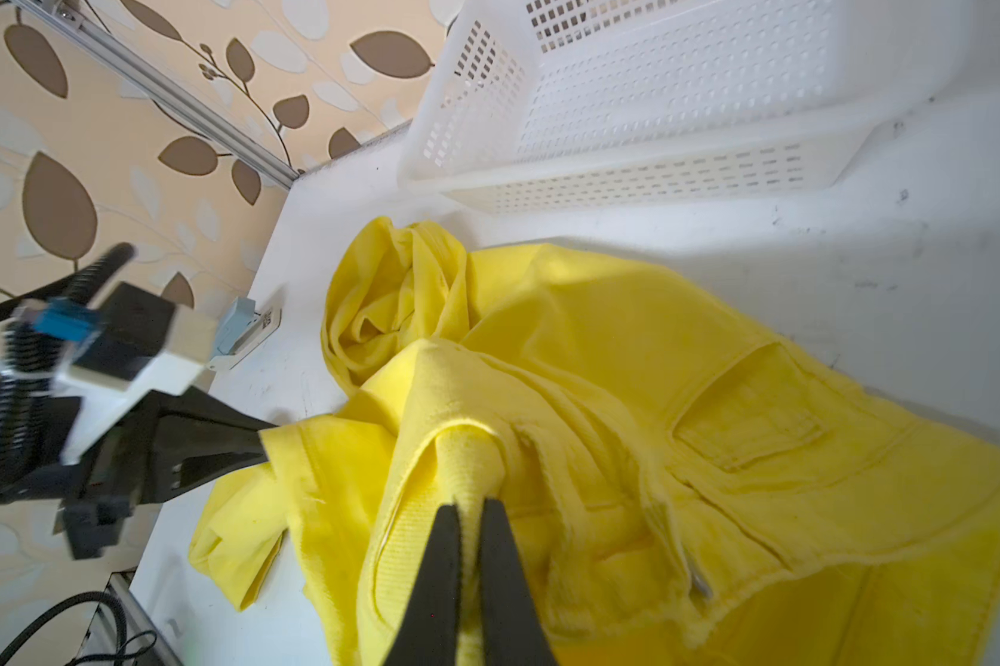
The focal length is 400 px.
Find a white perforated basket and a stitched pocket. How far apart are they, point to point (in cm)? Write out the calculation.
White perforated basket: at (639, 75), depth ~ 37.8 cm
Stitched pocket: at (750, 418), depth ~ 21.6 cm
Offset in the image plane ~ 25.8 cm
Depth offset = 37.8 - 21.6 = 16.2 cm
Straight-line distance = sqrt(offset in the image plane**2 + depth offset**2) = sqrt(25.8**2 + 16.2**2) = 30.5 cm
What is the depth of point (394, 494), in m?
0.114
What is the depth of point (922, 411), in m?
0.190
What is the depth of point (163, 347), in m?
0.198
